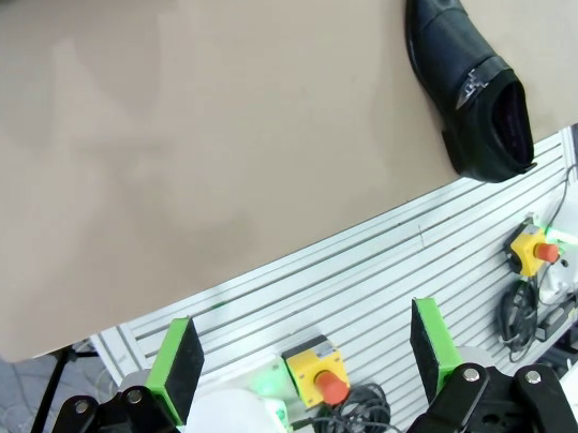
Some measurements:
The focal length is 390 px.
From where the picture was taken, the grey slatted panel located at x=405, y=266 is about 62.5 cm away.
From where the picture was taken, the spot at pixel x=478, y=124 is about 37.5 cm away.
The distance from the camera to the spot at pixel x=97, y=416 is 9.6 cm.
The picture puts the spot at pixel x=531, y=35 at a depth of 48.8 cm.
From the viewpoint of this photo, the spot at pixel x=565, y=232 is 69.1 cm away.
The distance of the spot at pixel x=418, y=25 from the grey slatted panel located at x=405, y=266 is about 38.7 cm.
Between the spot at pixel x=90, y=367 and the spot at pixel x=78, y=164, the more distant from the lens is the spot at pixel x=90, y=367.
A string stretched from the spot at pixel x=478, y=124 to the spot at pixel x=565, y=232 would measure 52.3 cm.
